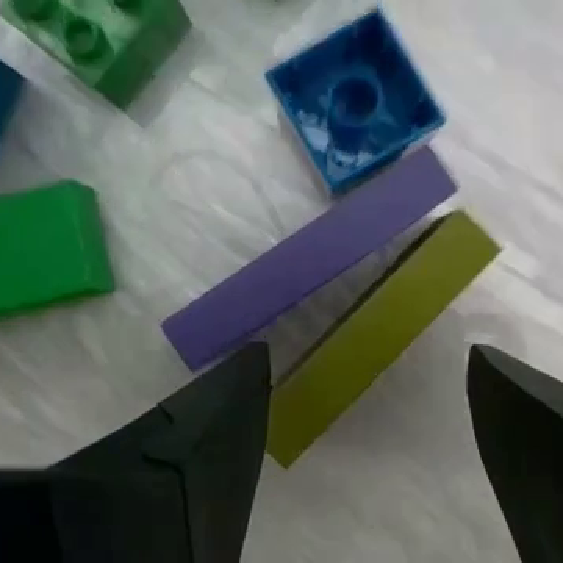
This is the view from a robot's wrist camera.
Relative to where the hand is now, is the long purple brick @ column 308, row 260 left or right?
left
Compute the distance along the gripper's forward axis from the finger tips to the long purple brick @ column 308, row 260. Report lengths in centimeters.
2.1cm
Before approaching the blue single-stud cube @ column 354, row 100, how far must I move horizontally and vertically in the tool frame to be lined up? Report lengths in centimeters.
left 0.4cm, up 5.4cm
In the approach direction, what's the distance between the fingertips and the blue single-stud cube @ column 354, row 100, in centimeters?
4.0cm
